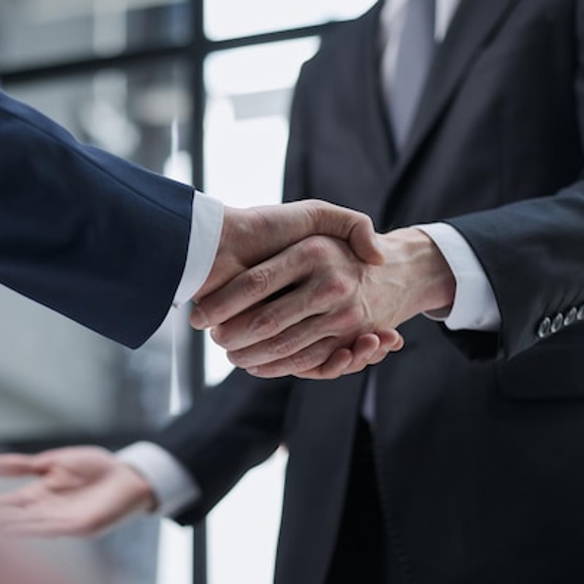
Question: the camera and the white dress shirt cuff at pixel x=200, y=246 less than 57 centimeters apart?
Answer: no

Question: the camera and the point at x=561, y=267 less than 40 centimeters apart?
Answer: no

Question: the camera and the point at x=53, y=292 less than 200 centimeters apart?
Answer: yes

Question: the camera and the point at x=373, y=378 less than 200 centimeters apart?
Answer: yes

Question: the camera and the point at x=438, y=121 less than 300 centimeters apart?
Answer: yes

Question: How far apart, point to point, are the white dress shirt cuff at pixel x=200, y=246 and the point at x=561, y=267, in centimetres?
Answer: 26.5 centimeters

